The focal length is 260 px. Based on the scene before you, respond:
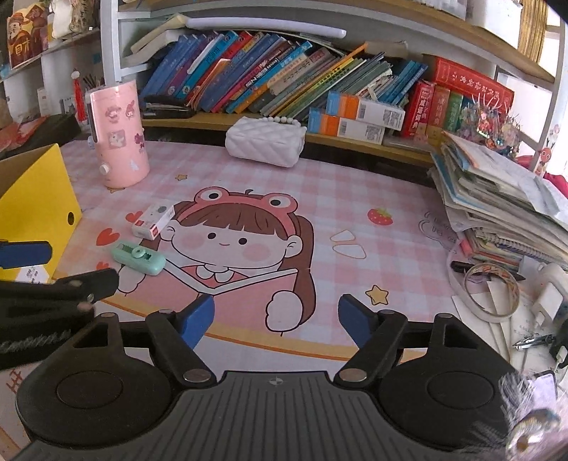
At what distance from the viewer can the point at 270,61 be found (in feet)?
1.442

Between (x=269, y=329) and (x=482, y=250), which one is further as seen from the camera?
(x=482, y=250)

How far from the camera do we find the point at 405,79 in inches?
16.04

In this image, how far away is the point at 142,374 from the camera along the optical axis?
0.169 ft

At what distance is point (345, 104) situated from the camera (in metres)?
0.419

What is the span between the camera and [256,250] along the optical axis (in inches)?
11.31

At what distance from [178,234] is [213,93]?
37.2 centimetres

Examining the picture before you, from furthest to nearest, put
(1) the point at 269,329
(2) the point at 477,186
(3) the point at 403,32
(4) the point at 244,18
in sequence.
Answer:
1. (3) the point at 403,32
2. (4) the point at 244,18
3. (2) the point at 477,186
4. (1) the point at 269,329

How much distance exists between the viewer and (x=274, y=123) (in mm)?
426

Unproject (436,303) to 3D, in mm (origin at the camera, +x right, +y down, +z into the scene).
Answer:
(174, 73, 241)

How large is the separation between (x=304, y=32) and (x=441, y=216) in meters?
0.412

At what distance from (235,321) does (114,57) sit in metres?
0.581

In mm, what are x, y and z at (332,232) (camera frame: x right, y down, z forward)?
(70, -4, 317)

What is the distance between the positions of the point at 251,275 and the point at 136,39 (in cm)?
63.8

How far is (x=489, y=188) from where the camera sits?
0.819ft

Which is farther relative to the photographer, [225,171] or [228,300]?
[225,171]

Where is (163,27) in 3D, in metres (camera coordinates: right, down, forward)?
(-0.238, -0.447, 0.397)

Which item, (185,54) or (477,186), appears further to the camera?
(185,54)

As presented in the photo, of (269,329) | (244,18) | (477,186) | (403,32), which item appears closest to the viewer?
(269,329)

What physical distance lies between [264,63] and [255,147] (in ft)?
0.669

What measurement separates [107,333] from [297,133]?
1.314 feet

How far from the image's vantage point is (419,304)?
0.240 metres

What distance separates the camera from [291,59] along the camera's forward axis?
42.9 cm
